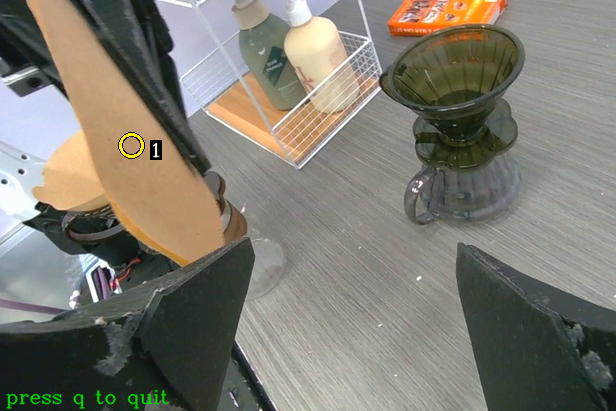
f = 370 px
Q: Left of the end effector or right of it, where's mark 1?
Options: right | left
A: left
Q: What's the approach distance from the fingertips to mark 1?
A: 1.0 inches.
